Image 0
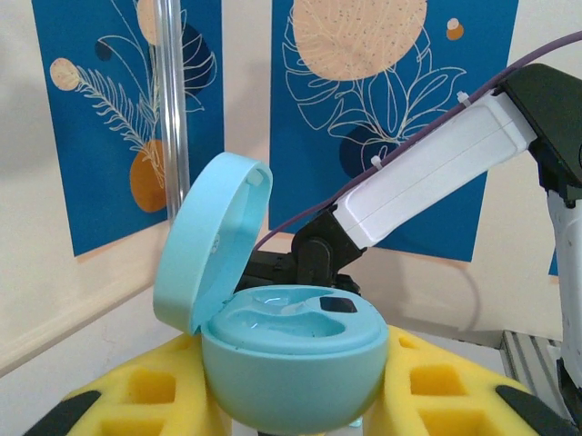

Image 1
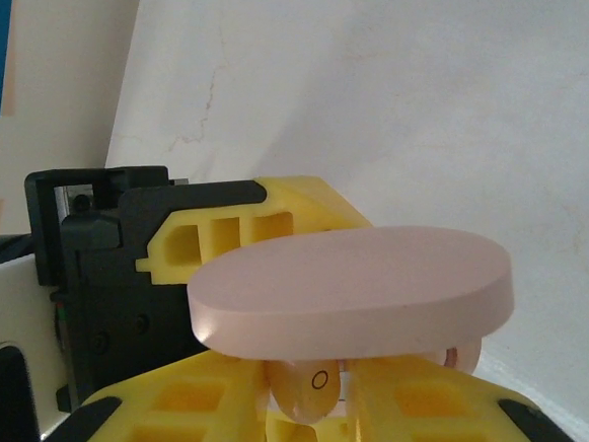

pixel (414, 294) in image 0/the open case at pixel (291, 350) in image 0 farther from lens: pixel (414, 294) in image 0
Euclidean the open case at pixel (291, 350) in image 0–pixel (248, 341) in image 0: 0.8 centimetres
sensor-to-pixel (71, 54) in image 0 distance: 58.4 centimetres
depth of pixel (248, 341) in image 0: 6.2 centimetres
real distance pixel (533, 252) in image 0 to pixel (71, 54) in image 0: 85.5 centimetres
